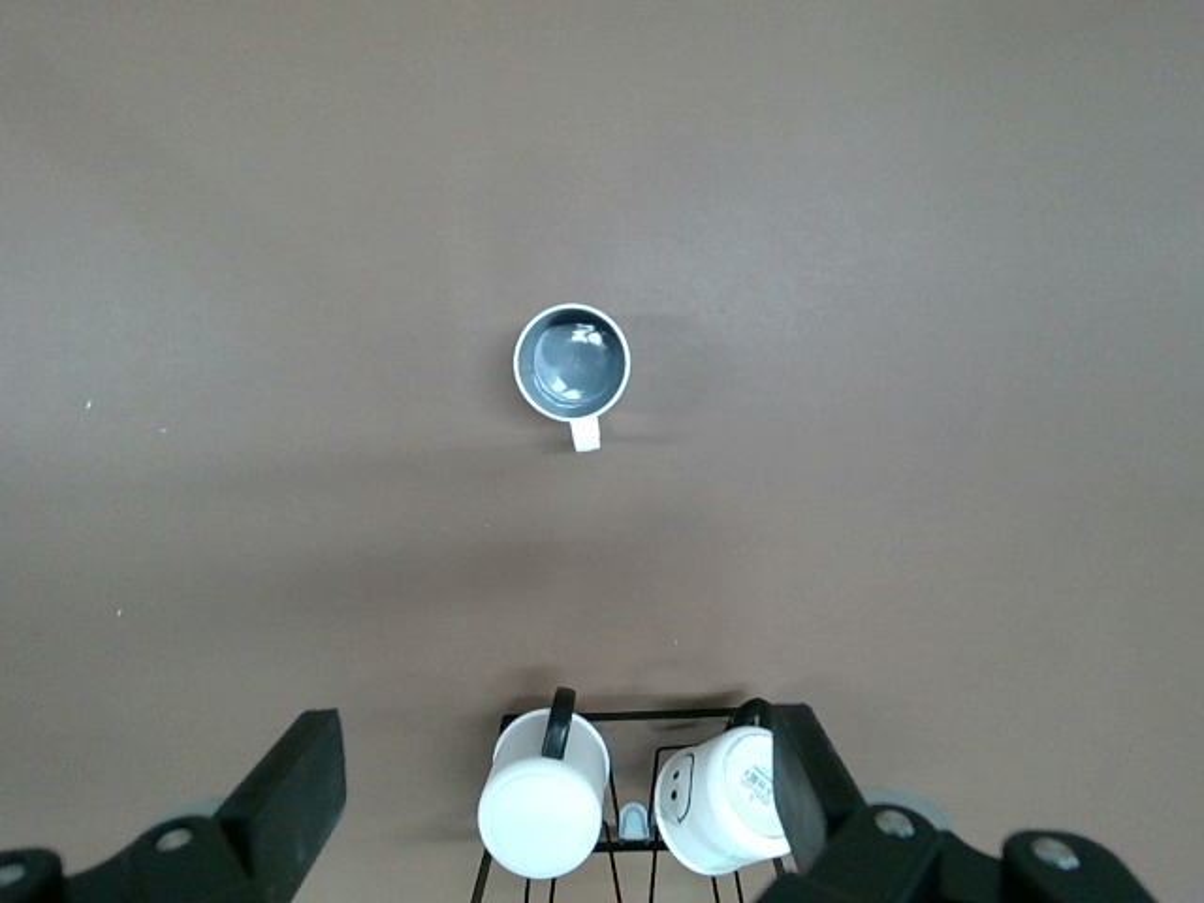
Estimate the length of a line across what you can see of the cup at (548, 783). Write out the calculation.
Real size ≈ 8.1 cm
Edge pixels: (491, 767), (601, 799)
Size in the image = √((601 - 491)² + (799 - 767)²) = 115 px
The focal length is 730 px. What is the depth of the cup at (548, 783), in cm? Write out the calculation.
Distance = focal length × real size / size in the image = 730 × 8.1 / 115 = 51.4 cm
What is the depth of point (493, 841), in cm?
49.5
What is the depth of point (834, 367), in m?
0.613
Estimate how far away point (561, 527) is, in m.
0.637
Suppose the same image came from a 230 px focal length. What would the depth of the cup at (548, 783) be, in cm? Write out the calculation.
Distance = focal length × real size / size in the image = 230 × 8.1 / 115 = 16.2 cm
